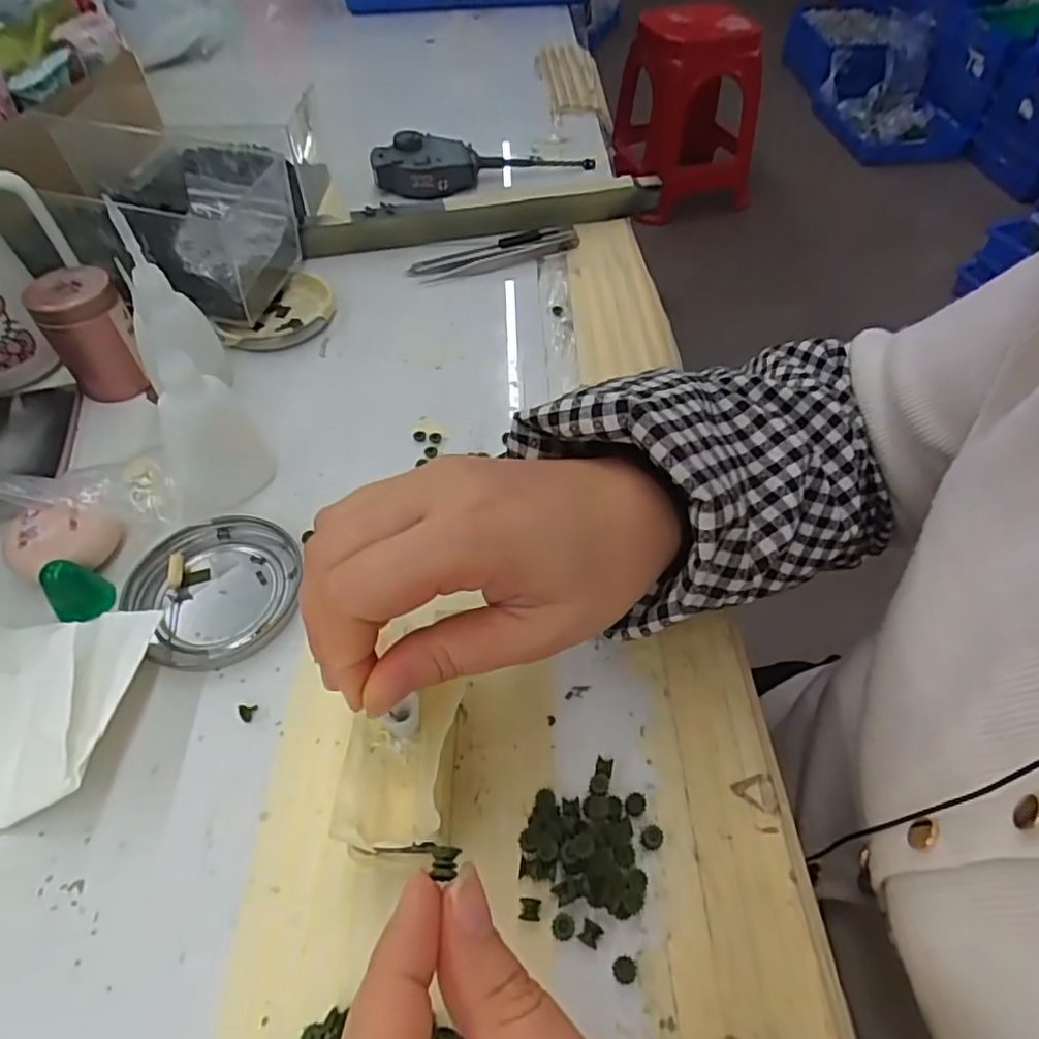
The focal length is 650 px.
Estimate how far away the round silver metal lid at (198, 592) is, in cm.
30.3
